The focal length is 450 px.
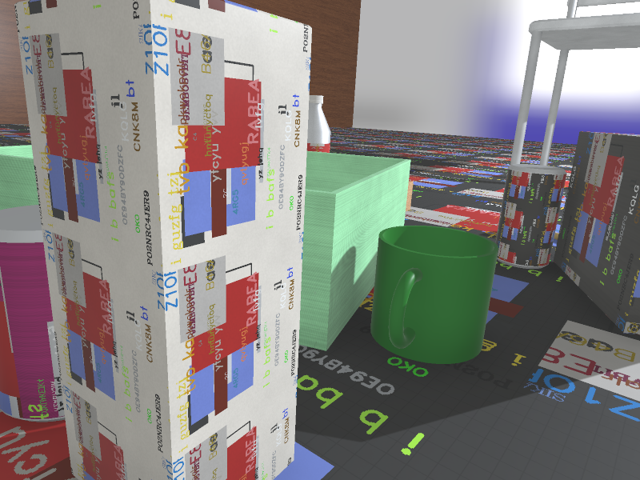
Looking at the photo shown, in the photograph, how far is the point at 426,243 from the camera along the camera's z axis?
396 mm

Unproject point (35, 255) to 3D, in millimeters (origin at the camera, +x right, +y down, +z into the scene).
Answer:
(-140, 8, 221)

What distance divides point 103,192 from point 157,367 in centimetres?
6.2

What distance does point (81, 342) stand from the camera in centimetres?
18.3

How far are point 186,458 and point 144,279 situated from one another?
7.0 centimetres

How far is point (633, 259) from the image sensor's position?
39.1 centimetres

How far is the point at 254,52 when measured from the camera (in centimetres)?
15.3

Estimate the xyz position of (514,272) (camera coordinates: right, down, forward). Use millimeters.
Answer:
(233, 39, 540)

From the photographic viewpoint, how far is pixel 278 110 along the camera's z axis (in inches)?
6.66

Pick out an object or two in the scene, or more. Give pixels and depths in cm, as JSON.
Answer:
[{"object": "box", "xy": [171, 229], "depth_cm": 14.0}, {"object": "mug", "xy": [435, 294], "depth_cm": 31.6}]

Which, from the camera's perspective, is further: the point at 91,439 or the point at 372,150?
the point at 372,150

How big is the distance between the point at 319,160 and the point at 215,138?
0.48 m

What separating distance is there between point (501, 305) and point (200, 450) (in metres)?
0.35

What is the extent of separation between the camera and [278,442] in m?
0.21

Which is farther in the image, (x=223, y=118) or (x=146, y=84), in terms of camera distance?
(x=223, y=118)

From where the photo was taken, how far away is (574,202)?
1.764 ft

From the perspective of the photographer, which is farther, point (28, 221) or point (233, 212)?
point (28, 221)

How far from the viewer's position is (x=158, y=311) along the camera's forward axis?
0.479 ft
